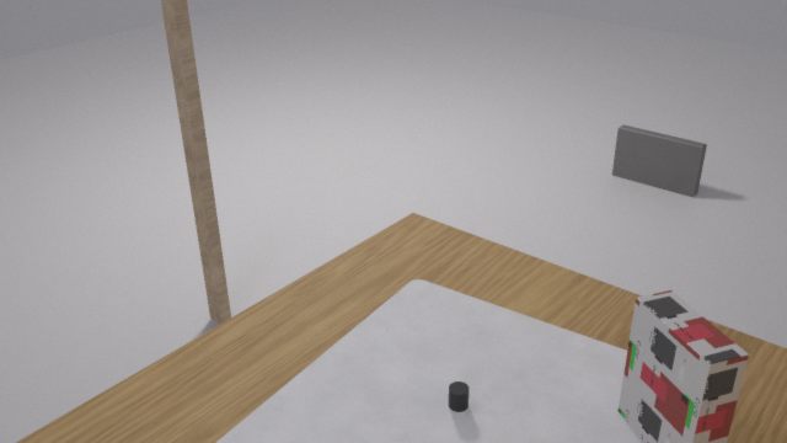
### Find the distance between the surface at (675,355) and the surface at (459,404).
Approximately 0.248 m.

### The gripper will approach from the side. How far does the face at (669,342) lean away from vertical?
Approximately 0°.

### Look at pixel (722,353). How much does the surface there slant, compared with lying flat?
Approximately 2°.

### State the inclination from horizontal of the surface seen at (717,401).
Approximately 90°.

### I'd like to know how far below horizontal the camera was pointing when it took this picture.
Approximately 28°.

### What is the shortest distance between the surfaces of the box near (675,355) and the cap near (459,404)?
Approximately 0.170 m.

